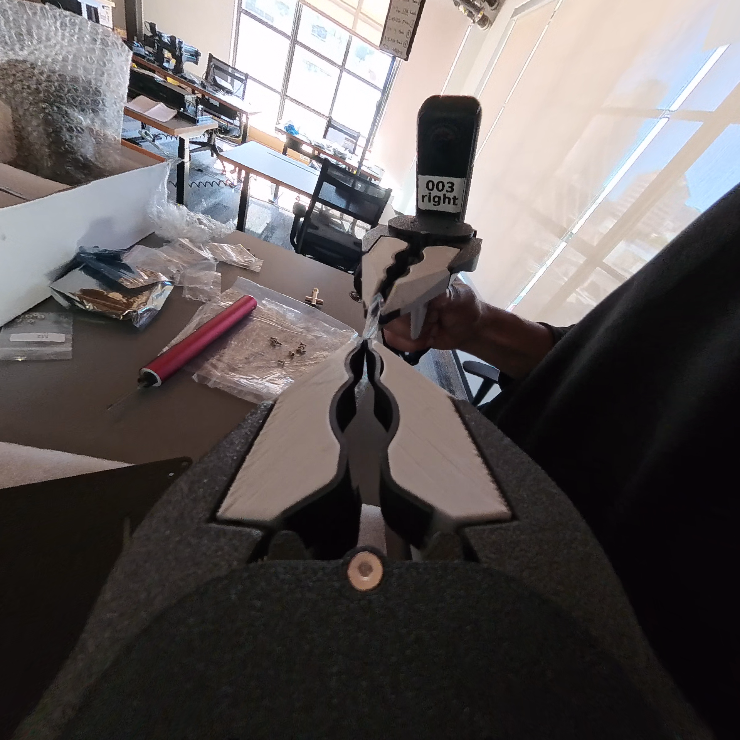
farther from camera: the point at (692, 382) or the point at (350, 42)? point at (350, 42)
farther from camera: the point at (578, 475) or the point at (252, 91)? point at (252, 91)
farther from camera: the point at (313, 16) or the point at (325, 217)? point at (313, 16)
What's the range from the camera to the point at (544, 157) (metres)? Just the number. 2.53
